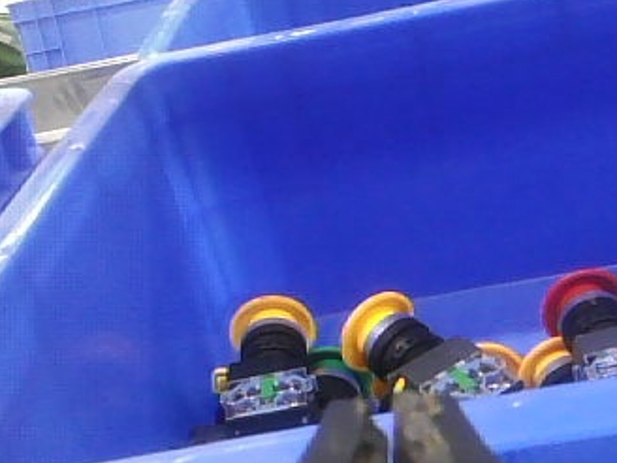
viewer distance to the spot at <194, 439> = 0.393 meters.
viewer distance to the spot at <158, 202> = 0.439 meters.
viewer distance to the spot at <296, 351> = 0.399 meters.
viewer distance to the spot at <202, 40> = 0.600 meters.
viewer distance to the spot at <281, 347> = 0.396 meters.
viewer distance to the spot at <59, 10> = 1.530 meters.
